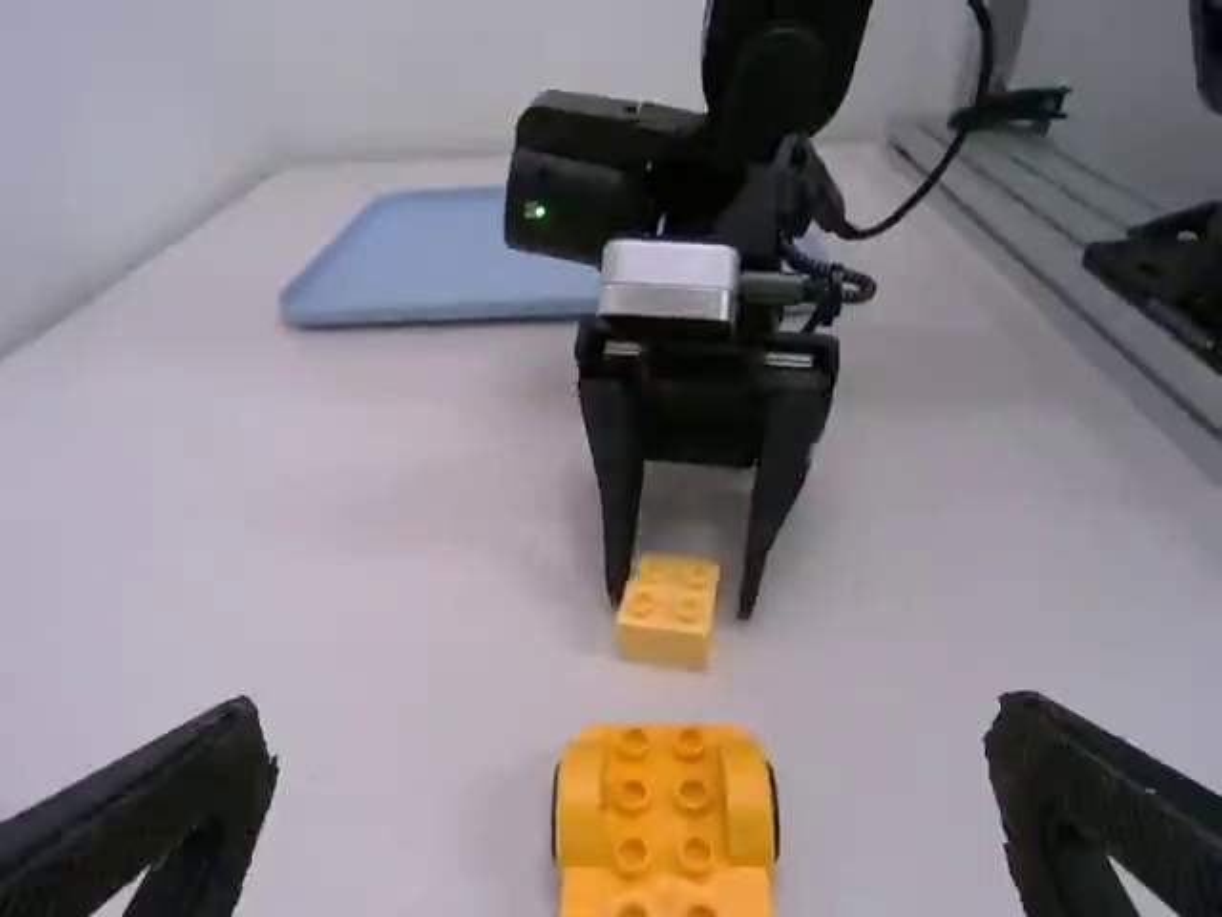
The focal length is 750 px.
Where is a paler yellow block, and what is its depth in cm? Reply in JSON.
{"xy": [669, 610], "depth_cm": 25.5}
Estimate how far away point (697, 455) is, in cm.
30.7
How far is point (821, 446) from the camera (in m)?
0.365
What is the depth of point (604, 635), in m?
0.273
